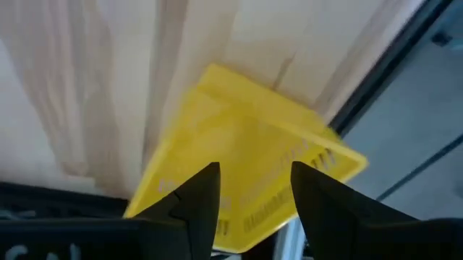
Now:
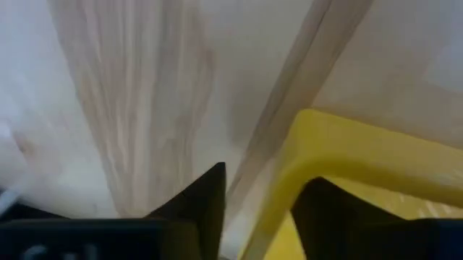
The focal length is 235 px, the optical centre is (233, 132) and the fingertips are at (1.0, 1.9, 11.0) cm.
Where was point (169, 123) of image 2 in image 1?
[89, 80]
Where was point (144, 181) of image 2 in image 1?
[78, 133]
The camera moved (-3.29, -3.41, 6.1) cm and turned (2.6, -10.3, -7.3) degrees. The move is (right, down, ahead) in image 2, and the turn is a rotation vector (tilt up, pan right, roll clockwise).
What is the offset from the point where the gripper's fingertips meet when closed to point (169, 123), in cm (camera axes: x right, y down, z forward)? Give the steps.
Same point in image 1: (89, 80)
Lens distortion: small
Without the rotation = (89, 80) rotated by (-2.6, 10.3, 7.3) degrees = (149, 81)
Shift in y = 81 - 123 = -42 px
Pixels from centre = 81 - 132 = -51 px
Depth = (focal length · move down - pixels from centre · move ahead) / shift = (235 · (-3.41) - (-51) · 6.1) / (-42) = (-801.35 - (-311.1)) / (-42) = -490.25 / (-42) = 11.7 cm
Right of the camera = (x - centre x) · depth / focal length = (169 - 233) · 11.7 / 235 = -3.2 cm
Down from the camera = (y - centre y) · depth / focal length = (123 - 132) · 11.7 / 235 = -0.4 cm
From the fingertips = (right, down, depth) - fingertips = (-3.2, -0.4, 11.7) - (1.0, 1.9, 11.0) = (-4.2, -2.3, 0.7) cm
Between the fingers? no
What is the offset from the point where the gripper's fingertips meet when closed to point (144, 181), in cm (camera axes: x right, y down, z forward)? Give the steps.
Same point in image 1: (78, 133)
Lens distortion: small
Without the rotation = (78, 133) rotated by (-2.6, 10.3, 7.3) degrees = (133, 128)
Shift in y = 128 - 181 = -53 px
Pixels from centre = 128 - 132 = -4 px
Depth = (focal length · move down - pixels from centre · move ahead) / shift = (235 · (-3.41) - (-4) · 6.1) / (-53) = (-801.35 - (-24.4)) / (-53) = -776.95 / (-53) = 14.7 cm
Right of the camera = (x - centre x) · depth / focal length = (144 - 233) · 14.7 / 235 = -5.6 cm
Down from the camera = (y - centre y) · depth / focal length = (181 - 132) · 14.7 / 235 = 3.1 cm
From the fingertips = (right, down, depth) - fingertips = (-5.6, 3.1, 14.7) - (1.0, 1.9, 11.0) = (-6.6, 1.2, 3.7) cm
Between the fingers? no
